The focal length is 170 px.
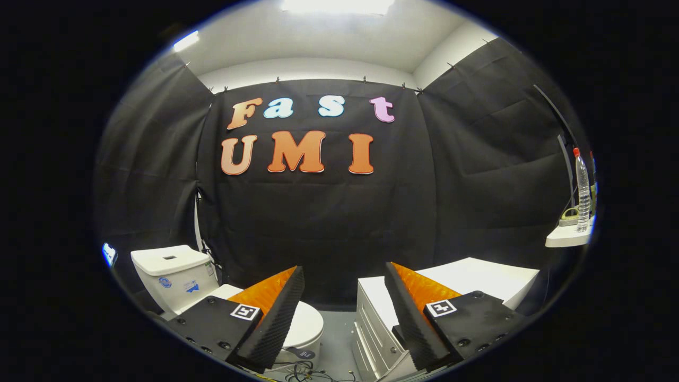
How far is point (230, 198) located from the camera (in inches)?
40.43

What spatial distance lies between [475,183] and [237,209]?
160.4 centimetres

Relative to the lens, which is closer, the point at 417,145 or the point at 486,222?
the point at 486,222

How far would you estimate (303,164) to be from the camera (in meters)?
1.070

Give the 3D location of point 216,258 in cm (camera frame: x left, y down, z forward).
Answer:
(110.4, 64.2, 105.5)

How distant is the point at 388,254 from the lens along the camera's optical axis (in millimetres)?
1065

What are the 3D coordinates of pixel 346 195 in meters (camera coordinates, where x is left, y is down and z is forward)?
(-0.014, 0.015, 1.072)

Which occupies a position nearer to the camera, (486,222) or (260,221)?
(486,222)

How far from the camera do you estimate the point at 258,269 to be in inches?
40.11

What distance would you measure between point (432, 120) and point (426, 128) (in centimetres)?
10.0

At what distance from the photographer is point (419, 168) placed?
113.0cm

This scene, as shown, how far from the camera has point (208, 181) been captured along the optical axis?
40.47 inches

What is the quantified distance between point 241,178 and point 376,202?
0.950 m

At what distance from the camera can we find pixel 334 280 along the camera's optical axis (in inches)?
40.46

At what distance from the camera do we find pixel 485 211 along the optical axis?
76.4 centimetres

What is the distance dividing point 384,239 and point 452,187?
0.627 m
